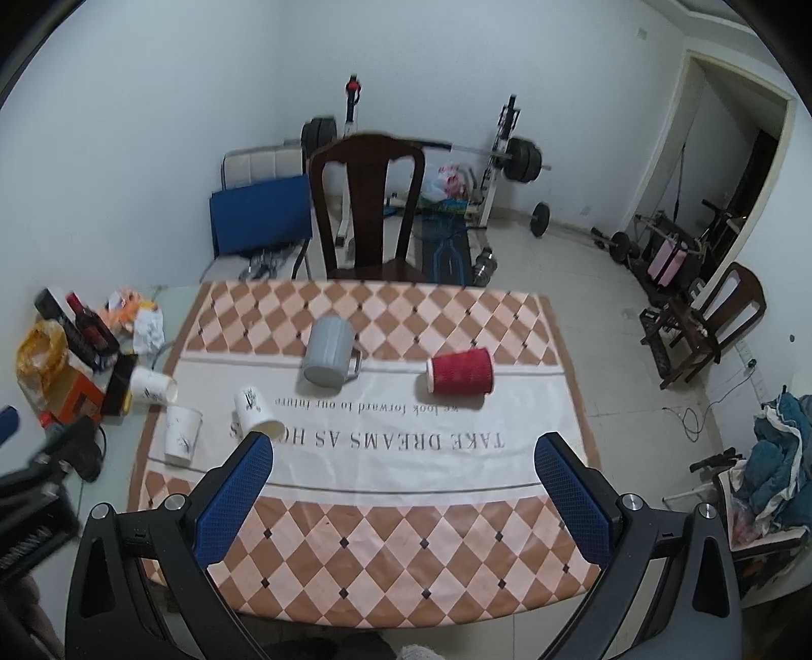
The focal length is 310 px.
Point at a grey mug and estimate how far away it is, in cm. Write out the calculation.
Pixel: (331, 347)
Edges: (325, 386), (343, 319)
Size in pixels = sqrt((343 - 325)^2 + (386 - 319)^2) = 69 px
Real size: about 13.0 cm
Depth = focal length * real size / size in pixels = 310 * 13.0 / 69 = 58.4 cm
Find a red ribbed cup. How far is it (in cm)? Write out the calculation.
Pixel: (461, 374)
Edges: (427, 376), (493, 370)
Size in pixels = sqrt((493 - 427)^2 + (376 - 370)^2) = 66 px
Real size: about 12.0 cm
Depth = focal length * real size / size in pixels = 310 * 12.0 / 66 = 56.4 cm
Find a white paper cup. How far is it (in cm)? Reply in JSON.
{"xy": [150, 386], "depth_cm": 46.1}
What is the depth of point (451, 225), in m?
2.041
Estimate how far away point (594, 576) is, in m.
0.373
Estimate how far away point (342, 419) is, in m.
0.543
